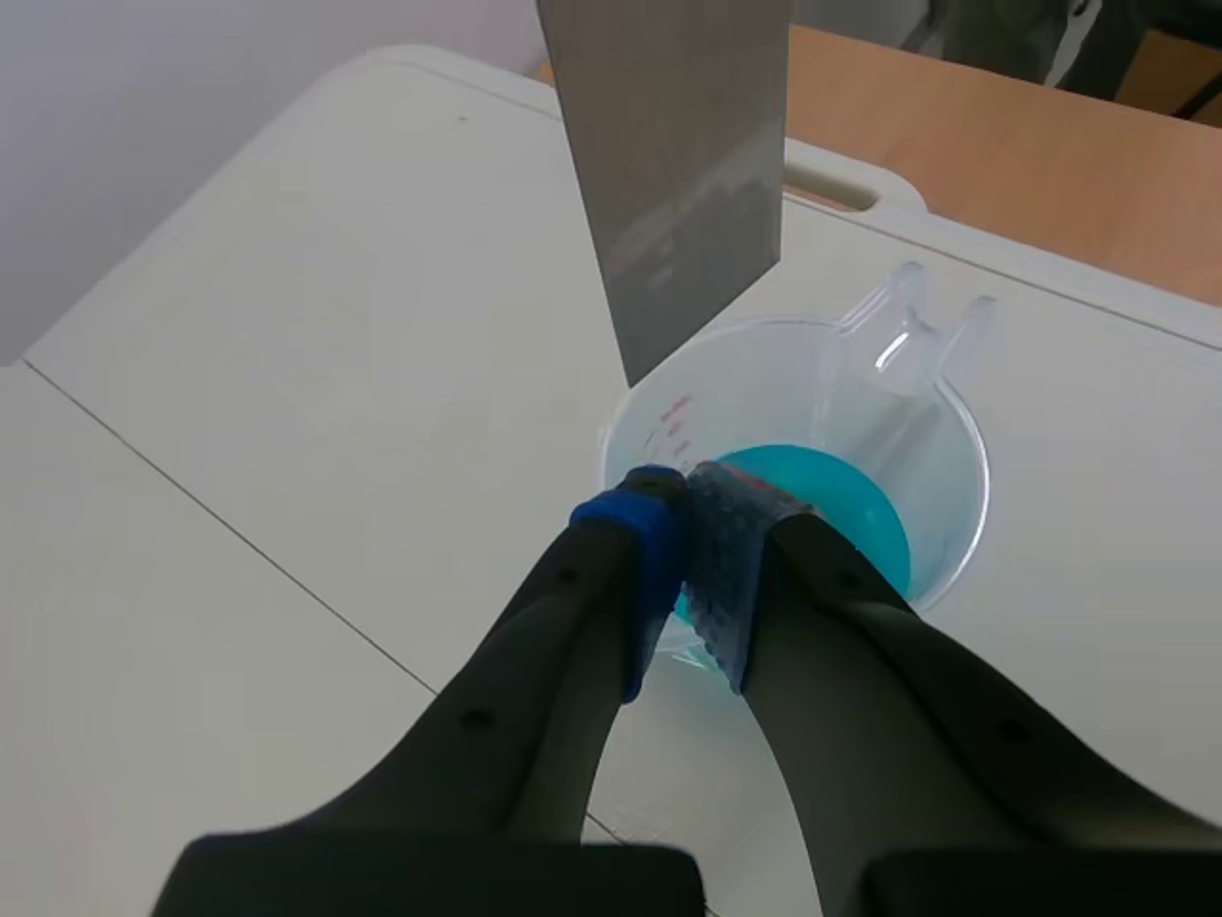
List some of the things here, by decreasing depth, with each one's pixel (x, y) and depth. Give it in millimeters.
1. white cutting board: [379, 344], 340 mm
2. clear plastic measuring cup: [871, 390], 218 mm

